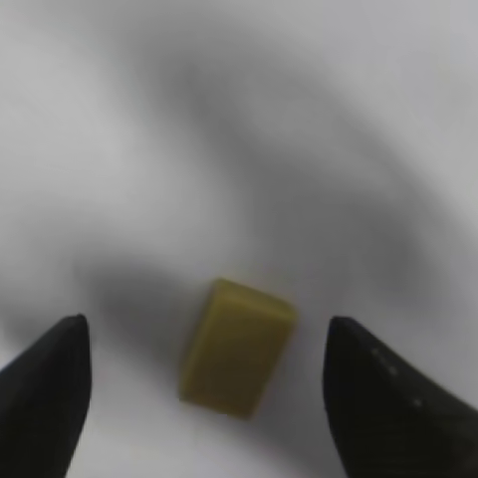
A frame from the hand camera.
Prompt: Could you tell me how long the yellow eraser near (235, 345) is in the real world in metres? Number only.
Response: 0.034

Prompt: What's the depth of the yellow eraser near (235, 345) in this frame in metres? Number only.
Response: 0.126

Prompt: Would a 0.012 metres slot accommodate the yellow eraser near (235, 345) widthwise? Yes or no?
Response: No.

